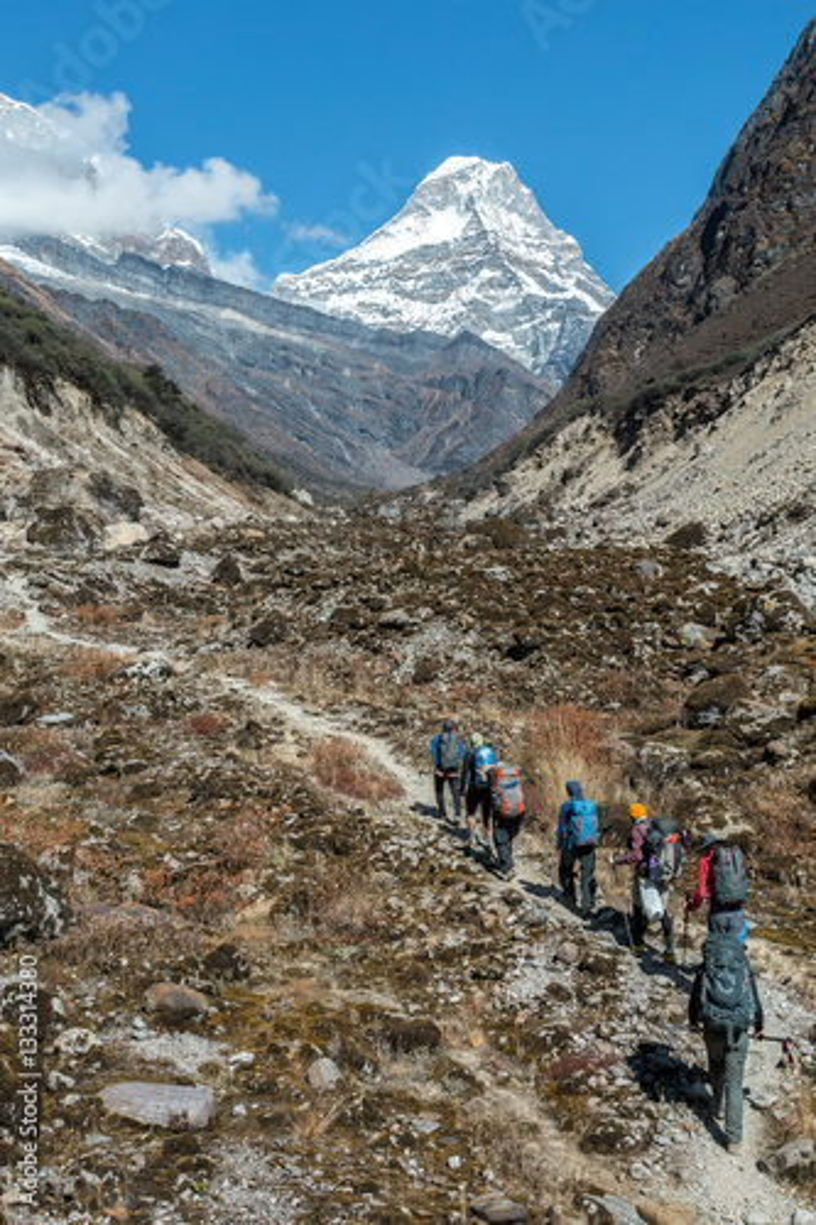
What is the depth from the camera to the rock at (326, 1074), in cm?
541.4
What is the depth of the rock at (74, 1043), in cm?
523.0
